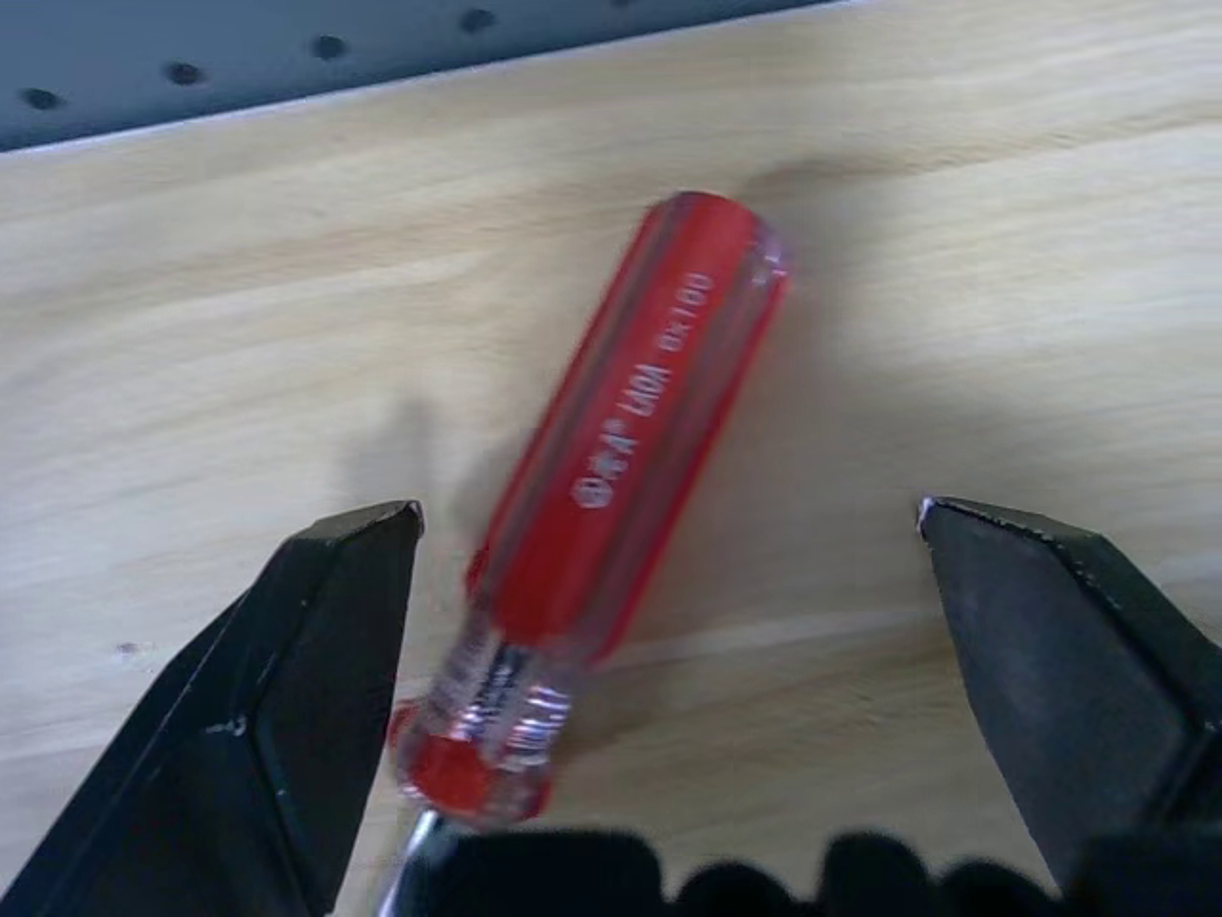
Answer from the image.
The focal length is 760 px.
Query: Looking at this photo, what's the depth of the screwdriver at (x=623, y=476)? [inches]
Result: 3.9in
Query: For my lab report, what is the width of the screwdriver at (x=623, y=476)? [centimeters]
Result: 2.3cm
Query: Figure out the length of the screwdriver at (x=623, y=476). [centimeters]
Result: 9.0cm
